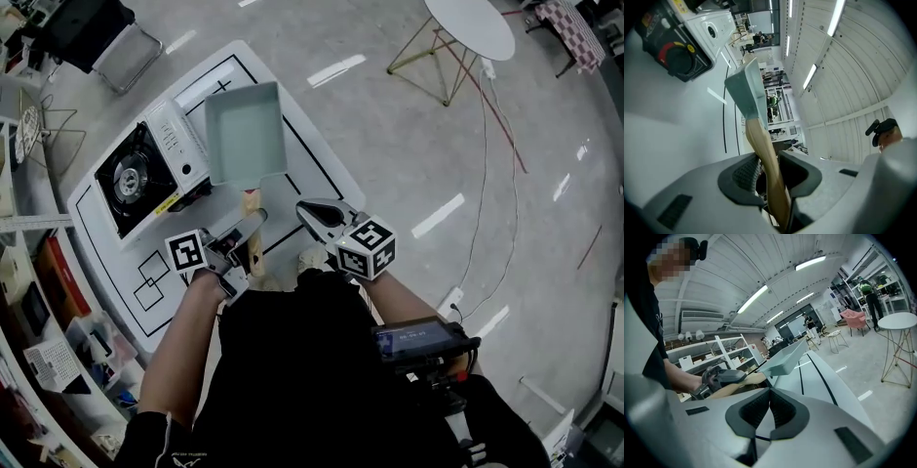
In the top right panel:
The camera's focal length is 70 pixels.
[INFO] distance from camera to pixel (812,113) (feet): 10.2
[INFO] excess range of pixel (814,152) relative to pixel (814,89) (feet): 1.6
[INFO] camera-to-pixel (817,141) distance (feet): 9.4
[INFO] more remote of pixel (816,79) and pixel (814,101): pixel (814,101)
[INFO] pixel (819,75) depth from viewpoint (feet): 6.8
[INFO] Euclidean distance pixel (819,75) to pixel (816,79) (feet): 0.8
